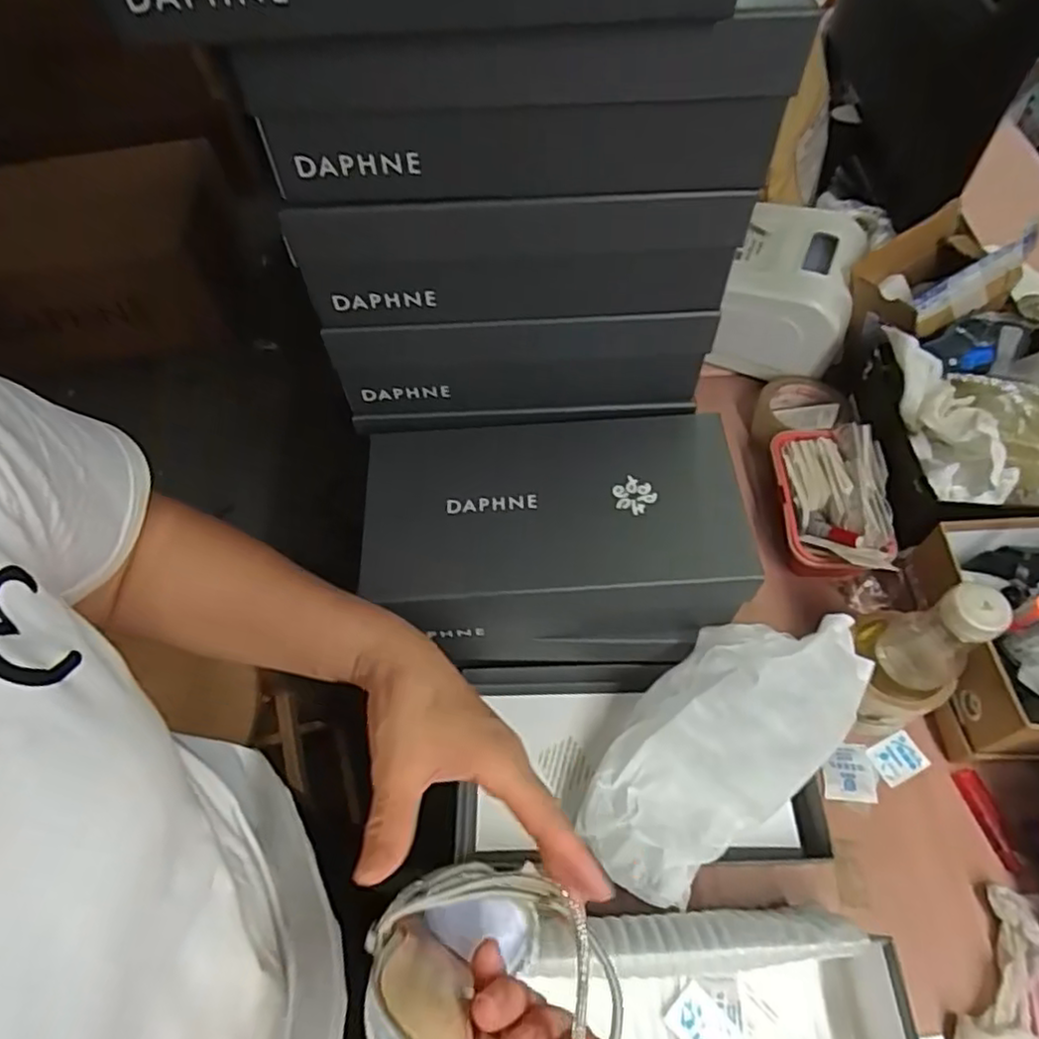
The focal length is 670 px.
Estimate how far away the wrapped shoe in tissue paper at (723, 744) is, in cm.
52.1
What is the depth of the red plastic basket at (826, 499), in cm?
68.5
